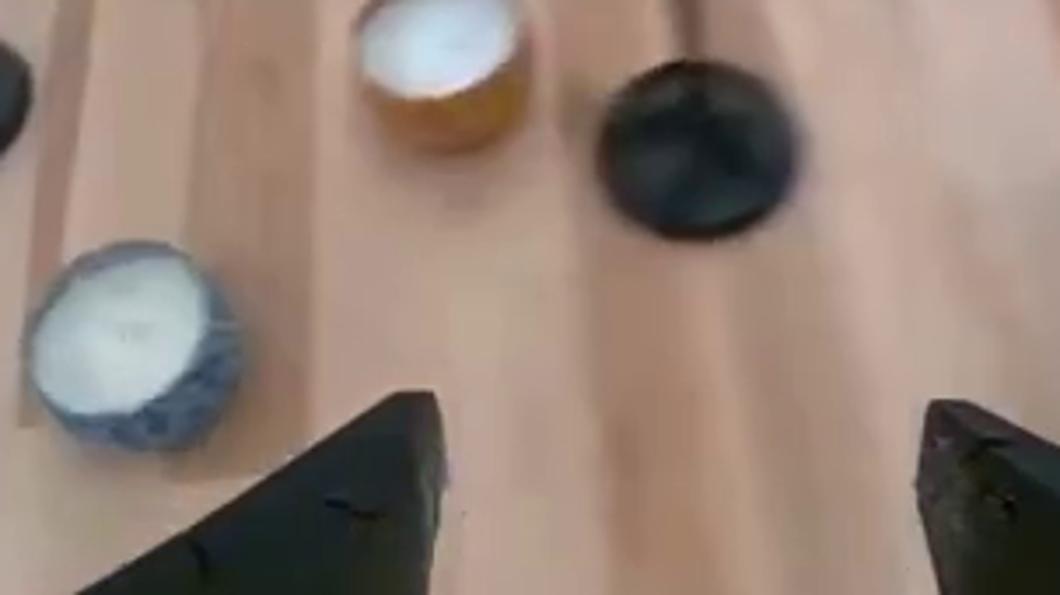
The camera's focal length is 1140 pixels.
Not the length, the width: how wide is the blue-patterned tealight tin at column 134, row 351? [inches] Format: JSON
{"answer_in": 2.7}
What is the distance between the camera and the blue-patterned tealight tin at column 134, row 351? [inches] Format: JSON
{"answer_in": 13.3}
